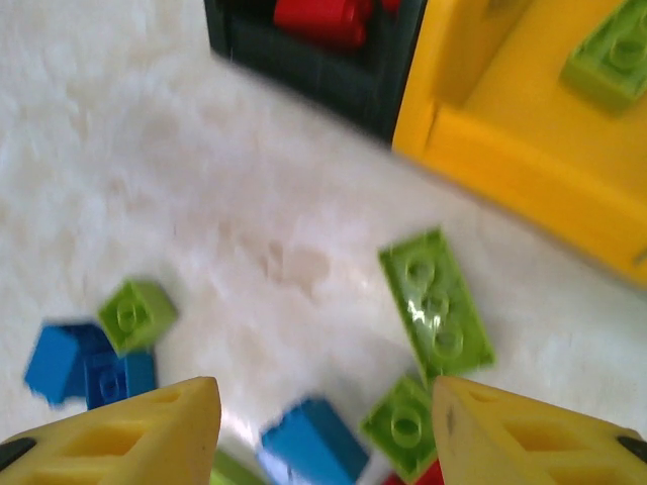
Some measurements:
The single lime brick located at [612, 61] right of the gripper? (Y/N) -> Y
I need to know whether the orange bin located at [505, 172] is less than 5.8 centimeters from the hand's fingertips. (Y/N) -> N
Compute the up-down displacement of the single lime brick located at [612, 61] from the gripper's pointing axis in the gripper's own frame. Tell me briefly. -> Move 7.1 centimeters up.
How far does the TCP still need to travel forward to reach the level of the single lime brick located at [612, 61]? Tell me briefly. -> 10.9 centimeters more.
